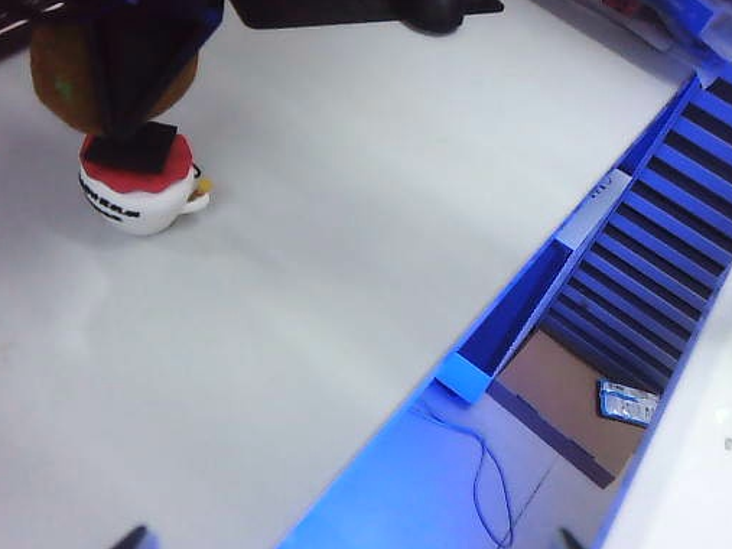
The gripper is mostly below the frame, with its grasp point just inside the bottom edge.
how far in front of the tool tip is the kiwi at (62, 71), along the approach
roughly 198 mm
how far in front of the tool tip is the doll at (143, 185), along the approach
roughly 232 mm
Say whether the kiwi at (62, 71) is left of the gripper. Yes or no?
yes
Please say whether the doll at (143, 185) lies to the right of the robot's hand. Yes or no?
no
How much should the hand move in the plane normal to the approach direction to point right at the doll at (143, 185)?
left by 123 mm and down by 37 mm
